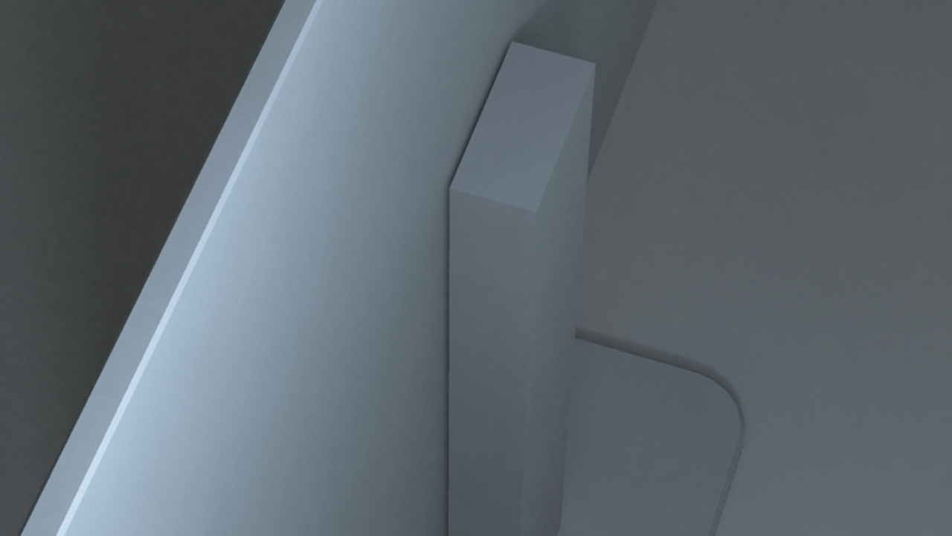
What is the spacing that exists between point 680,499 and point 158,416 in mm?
489

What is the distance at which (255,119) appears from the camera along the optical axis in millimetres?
523

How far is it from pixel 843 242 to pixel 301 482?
1.486 ft

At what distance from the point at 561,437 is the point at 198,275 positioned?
1.329ft

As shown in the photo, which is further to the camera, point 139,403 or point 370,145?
point 370,145

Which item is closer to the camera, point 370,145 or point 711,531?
point 370,145

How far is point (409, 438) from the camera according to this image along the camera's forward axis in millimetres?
772

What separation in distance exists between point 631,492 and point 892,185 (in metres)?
0.187

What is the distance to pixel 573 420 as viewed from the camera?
0.993 m

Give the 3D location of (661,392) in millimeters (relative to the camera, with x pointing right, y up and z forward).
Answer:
(71, -48, 1000)

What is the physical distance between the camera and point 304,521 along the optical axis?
663mm

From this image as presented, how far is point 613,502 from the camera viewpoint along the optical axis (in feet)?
3.192

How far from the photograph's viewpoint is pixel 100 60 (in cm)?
110.2

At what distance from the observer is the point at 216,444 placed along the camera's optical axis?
1.830 feet

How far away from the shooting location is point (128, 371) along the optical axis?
489 mm

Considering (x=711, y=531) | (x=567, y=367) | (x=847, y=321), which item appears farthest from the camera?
(x=847, y=321)

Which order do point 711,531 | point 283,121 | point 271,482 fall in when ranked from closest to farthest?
point 283,121 → point 271,482 → point 711,531

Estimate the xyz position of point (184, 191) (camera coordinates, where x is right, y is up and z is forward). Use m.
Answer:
(-0.119, 0.031, 1.064)

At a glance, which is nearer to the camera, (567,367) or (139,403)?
(139,403)

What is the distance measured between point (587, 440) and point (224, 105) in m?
0.222

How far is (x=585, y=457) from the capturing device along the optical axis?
98.4 centimetres

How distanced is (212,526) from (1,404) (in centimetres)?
45.0

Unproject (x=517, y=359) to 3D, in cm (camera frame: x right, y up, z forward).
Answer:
(1.2, -2.7, 77.9)
